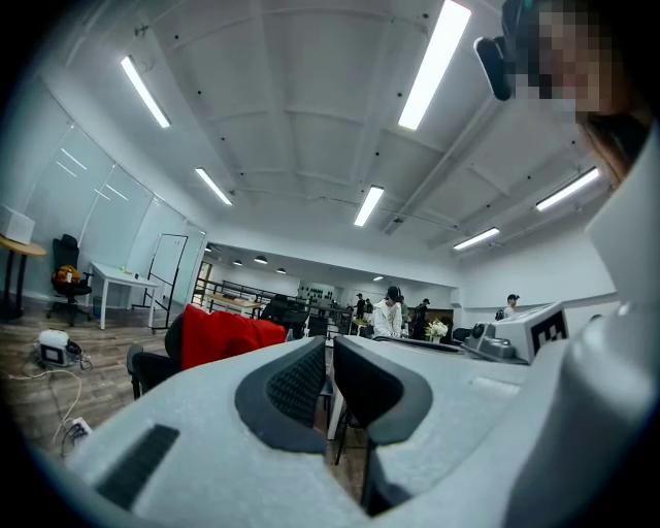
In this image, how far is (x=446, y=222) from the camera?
3.586 metres

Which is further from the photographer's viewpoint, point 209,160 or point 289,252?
point 289,252

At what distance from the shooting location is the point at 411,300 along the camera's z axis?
5349mm

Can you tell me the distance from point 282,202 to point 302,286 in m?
2.915

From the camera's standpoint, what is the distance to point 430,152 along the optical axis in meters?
2.126

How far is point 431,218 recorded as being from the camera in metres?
3.654

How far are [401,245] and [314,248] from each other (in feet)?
9.223

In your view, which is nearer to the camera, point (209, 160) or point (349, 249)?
point (209, 160)

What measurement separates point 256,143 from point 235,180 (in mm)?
1343

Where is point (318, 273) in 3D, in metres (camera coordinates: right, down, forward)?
(-0.439, 0.454, 5.543)

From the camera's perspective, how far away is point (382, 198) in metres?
3.621

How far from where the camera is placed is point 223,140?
244.7 cm

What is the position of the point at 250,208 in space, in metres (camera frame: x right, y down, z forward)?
(-2.638, -1.725, 4.648)

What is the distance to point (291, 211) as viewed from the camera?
4.710 metres

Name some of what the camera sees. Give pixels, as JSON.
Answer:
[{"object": "jacket", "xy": [222, 336]}]

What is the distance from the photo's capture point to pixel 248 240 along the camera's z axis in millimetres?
4432

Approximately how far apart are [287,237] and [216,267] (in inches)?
147.28

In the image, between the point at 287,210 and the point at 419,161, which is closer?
the point at 419,161
